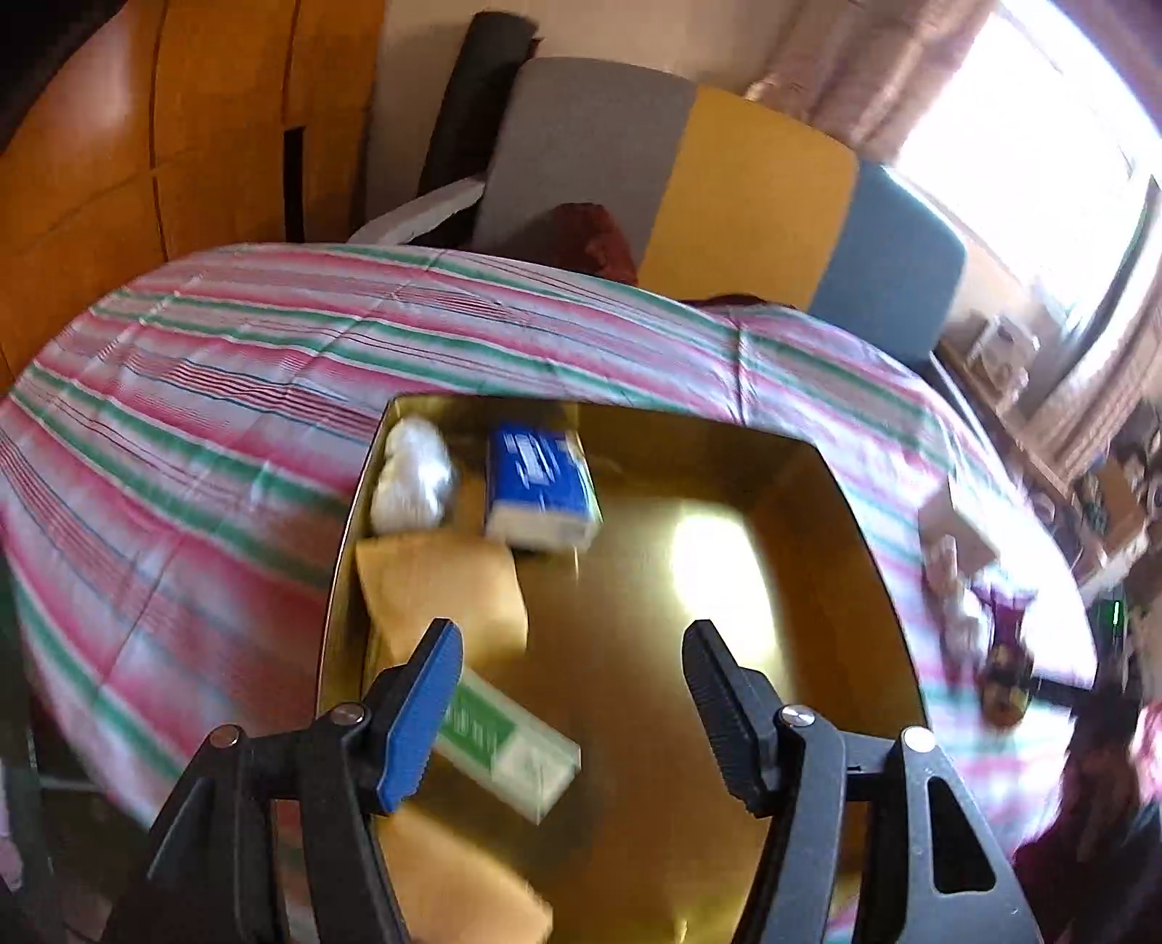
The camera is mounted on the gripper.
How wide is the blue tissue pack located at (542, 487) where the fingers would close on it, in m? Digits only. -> 0.054
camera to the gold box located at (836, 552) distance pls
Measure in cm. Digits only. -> 24.7
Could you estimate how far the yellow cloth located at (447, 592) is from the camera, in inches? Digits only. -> 7.2
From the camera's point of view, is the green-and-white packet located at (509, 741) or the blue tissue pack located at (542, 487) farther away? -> blue tissue pack
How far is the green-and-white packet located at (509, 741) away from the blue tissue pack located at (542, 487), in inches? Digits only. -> 4.7
